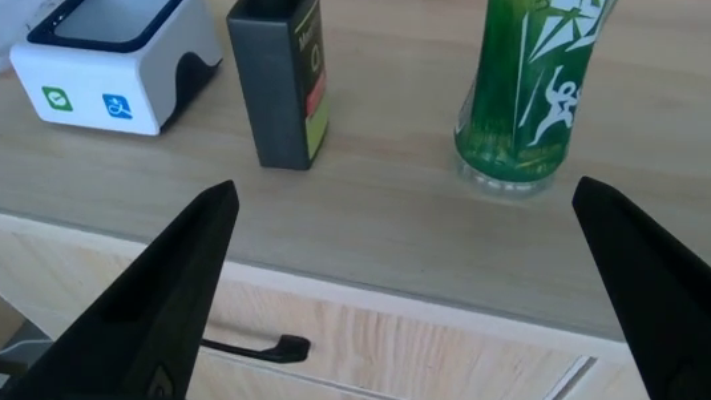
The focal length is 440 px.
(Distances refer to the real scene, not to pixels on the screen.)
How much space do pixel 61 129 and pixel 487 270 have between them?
0.332 m

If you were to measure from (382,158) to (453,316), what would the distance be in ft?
0.414

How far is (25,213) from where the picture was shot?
292mm

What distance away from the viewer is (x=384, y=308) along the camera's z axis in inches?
9.31

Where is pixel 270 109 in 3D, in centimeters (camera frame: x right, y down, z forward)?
(-4.8, -5.1, 25.2)

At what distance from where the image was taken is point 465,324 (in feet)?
0.748

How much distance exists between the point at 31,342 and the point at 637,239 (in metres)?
1.639

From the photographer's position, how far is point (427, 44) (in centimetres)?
41.4

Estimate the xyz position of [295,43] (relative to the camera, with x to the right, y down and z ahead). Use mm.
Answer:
(-30, -79, 223)

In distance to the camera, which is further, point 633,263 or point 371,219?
point 371,219

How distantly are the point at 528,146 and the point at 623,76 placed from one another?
216 millimetres

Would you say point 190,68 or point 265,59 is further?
point 190,68

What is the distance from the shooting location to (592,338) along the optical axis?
206 millimetres

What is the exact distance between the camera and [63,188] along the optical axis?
306mm

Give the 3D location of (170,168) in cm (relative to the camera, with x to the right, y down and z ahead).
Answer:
(-12.9, -2.2, 31.2)

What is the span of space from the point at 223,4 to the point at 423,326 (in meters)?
0.418

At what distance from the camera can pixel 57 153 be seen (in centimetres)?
32.9

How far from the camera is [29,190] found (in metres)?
0.306

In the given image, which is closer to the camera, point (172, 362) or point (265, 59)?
point (172, 362)

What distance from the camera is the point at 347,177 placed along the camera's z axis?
296mm

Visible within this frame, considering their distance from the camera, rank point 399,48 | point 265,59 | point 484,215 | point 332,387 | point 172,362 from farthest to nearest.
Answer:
point 399,48 → point 332,387 → point 484,215 → point 265,59 → point 172,362

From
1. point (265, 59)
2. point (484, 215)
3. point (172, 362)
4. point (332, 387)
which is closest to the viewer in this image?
point (172, 362)

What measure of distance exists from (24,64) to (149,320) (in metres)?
0.309
